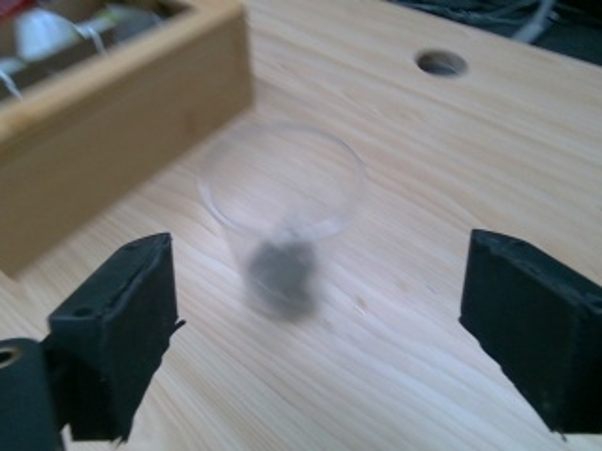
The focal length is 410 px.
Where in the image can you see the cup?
[283, 202]

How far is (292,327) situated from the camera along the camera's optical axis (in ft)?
0.76

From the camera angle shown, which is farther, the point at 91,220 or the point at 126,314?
the point at 91,220

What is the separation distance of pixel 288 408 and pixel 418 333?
0.08 metres

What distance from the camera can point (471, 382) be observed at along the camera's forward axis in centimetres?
21.7

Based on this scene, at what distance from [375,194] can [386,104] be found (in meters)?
0.11

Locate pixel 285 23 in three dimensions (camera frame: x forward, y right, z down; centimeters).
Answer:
(45.1, -1.8, -22.4)

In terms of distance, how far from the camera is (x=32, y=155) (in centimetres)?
22.0

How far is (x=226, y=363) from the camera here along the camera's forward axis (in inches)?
8.65

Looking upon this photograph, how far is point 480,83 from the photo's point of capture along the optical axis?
385 mm

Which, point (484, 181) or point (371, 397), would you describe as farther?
point (484, 181)

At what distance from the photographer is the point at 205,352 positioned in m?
0.22

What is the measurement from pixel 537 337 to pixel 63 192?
26.0 cm

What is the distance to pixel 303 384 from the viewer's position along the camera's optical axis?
21.4 cm

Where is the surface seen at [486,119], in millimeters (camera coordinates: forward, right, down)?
(353, 157, -91)

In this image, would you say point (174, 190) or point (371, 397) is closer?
point (371, 397)

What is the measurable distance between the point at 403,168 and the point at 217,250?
0.506ft

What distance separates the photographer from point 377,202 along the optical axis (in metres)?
0.29
